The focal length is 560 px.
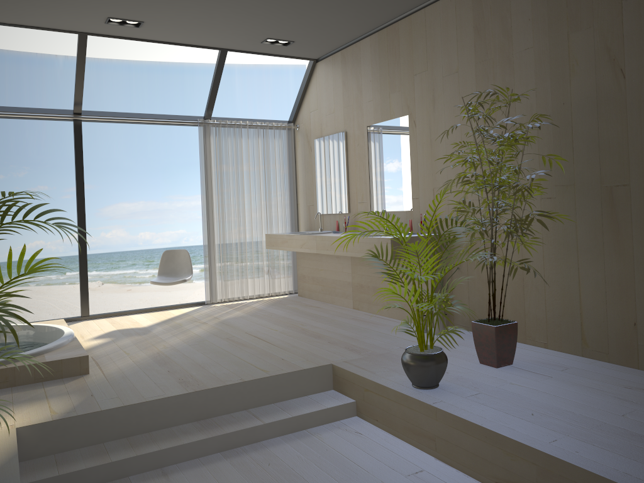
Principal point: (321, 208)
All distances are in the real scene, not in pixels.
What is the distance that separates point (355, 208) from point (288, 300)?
141 centimetres

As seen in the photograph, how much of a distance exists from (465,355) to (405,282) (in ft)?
3.68

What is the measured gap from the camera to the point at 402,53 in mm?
5069

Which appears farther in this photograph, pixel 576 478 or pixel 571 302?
pixel 571 302

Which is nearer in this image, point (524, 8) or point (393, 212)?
point (524, 8)

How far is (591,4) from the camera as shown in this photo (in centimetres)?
346

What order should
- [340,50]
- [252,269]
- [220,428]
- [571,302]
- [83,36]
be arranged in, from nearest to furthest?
1. [220,428]
2. [571,302]
3. [83,36]
4. [340,50]
5. [252,269]

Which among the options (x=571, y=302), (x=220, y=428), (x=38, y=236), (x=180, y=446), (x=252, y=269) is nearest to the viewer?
(x=180, y=446)

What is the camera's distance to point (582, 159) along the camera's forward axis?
11.6 feet

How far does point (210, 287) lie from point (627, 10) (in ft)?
15.6

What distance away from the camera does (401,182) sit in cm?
515

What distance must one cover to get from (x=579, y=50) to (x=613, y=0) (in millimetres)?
333

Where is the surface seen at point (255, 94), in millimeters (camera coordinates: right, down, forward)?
(-1999, -3418, 16773)

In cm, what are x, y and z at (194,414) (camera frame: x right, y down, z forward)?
(-74, 119, 320)

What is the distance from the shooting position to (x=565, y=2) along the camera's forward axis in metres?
3.62

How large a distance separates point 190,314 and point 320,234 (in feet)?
5.19

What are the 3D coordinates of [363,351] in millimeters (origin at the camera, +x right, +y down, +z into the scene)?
(297, 1021, 3953)

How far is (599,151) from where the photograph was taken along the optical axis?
3446mm

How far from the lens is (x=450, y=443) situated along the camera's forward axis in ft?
8.92

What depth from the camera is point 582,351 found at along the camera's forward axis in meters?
3.59

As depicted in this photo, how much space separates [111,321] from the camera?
555 centimetres

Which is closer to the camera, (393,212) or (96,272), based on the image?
(393,212)

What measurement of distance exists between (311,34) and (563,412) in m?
4.10
